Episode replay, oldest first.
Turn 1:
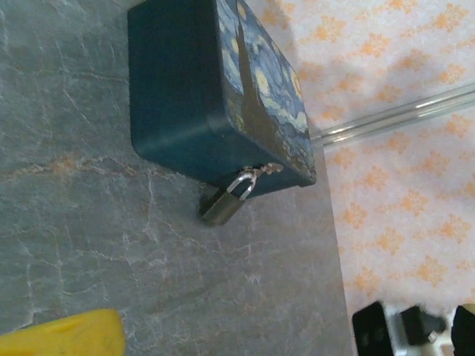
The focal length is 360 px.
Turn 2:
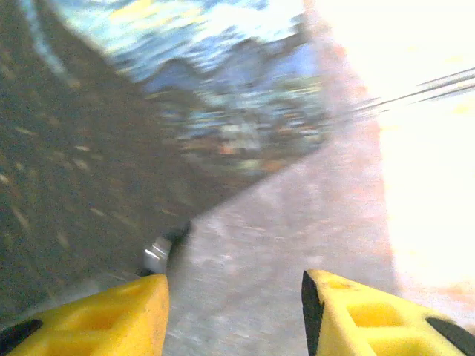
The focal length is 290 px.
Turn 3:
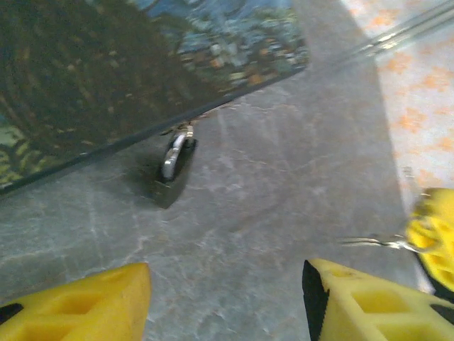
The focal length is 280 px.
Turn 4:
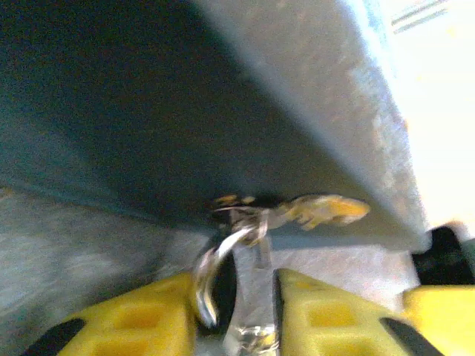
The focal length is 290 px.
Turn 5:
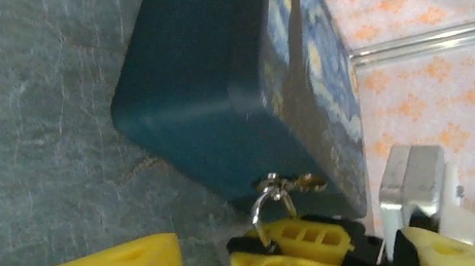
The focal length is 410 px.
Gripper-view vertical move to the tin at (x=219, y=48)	up
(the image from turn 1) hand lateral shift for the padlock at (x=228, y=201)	left 2 inches
